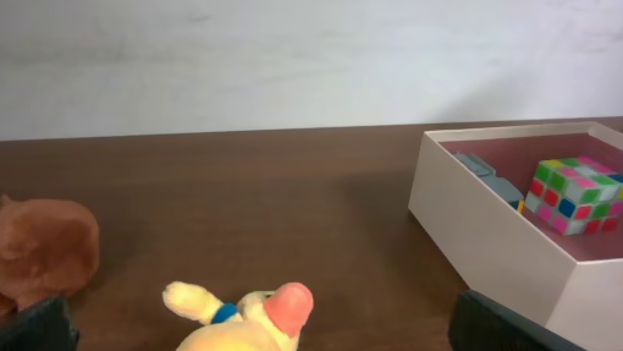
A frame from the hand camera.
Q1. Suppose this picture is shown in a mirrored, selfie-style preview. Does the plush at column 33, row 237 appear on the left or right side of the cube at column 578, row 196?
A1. right

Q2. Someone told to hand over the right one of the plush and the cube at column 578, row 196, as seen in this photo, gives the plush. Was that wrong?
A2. yes

